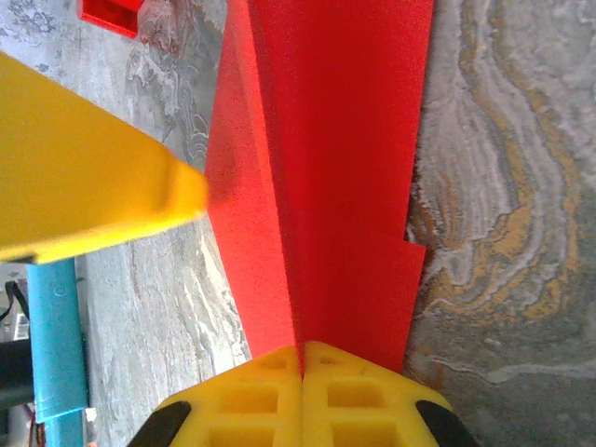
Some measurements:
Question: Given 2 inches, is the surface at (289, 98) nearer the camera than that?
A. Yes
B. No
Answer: B. No

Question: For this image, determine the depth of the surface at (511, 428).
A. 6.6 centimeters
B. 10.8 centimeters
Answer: A. 6.6 centimeters

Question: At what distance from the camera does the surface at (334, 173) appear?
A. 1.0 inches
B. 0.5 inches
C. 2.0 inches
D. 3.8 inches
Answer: D. 3.8 inches

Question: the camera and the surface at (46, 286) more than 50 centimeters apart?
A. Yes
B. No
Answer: B. No

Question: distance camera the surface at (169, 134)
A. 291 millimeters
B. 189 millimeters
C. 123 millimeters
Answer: B. 189 millimeters

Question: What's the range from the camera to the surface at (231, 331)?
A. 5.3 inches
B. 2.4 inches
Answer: A. 5.3 inches

